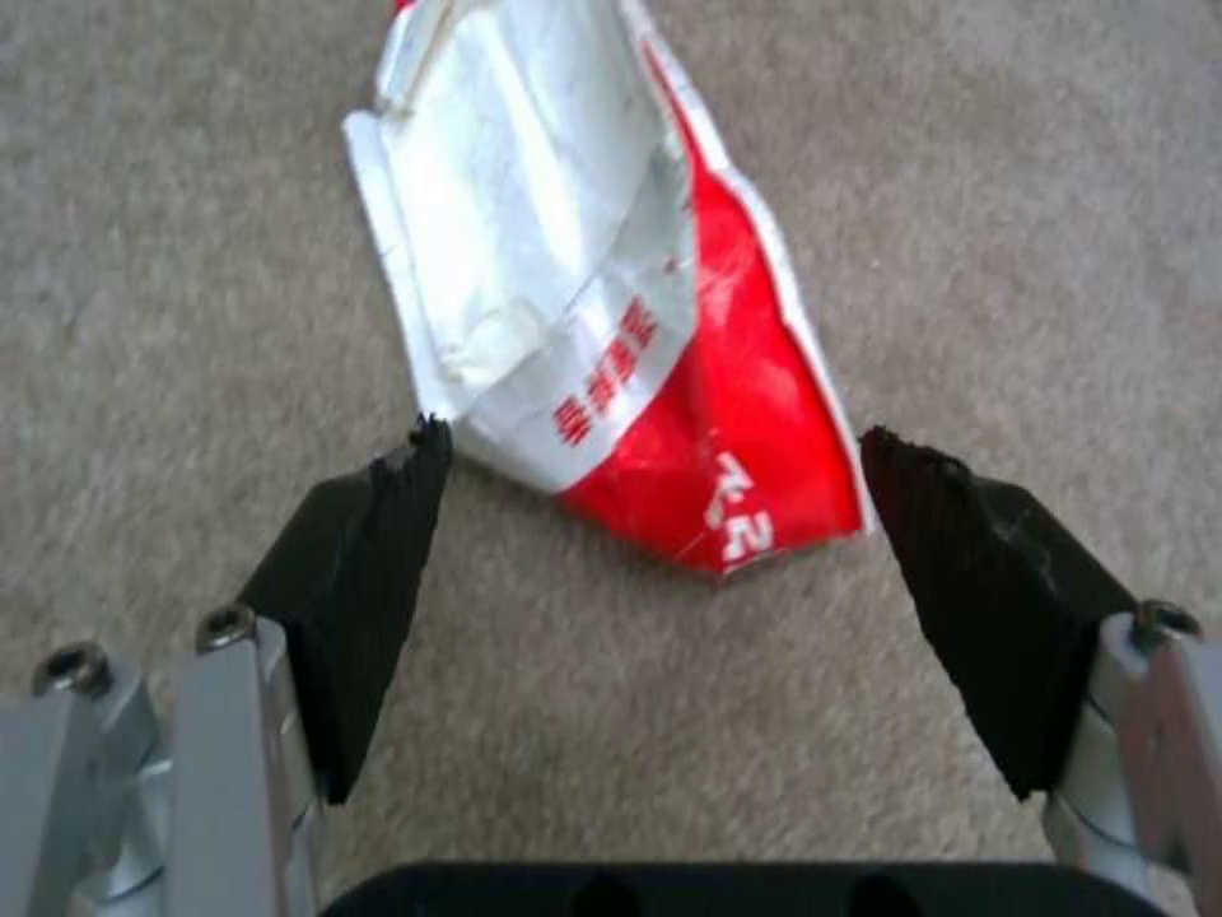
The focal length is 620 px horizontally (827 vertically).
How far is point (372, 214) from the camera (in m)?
0.149
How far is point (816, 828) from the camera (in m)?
0.146
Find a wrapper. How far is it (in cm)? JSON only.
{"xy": [611, 320], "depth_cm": 12.4}
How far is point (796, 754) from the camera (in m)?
0.150
